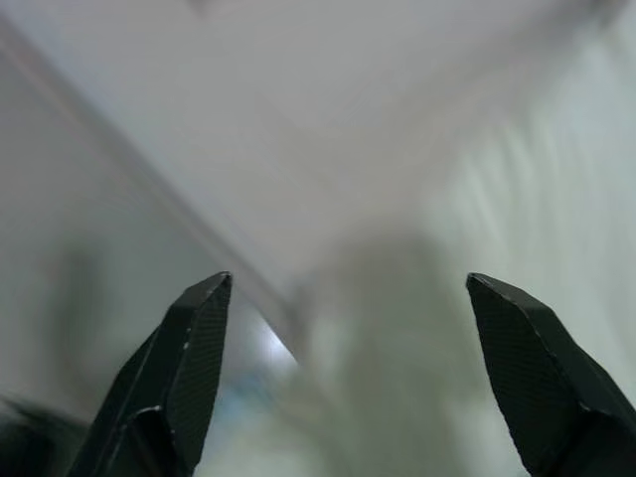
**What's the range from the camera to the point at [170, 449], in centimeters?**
7.1 centimeters.

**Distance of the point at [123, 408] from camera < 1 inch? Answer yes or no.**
no

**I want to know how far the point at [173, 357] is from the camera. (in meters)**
I'd say 0.074 meters.

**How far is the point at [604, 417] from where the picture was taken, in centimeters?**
Looks like 6.4 centimeters.

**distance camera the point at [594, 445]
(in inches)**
It's about 2.7 inches away.

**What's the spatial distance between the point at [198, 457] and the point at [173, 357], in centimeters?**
They're about 2.4 centimeters apart.

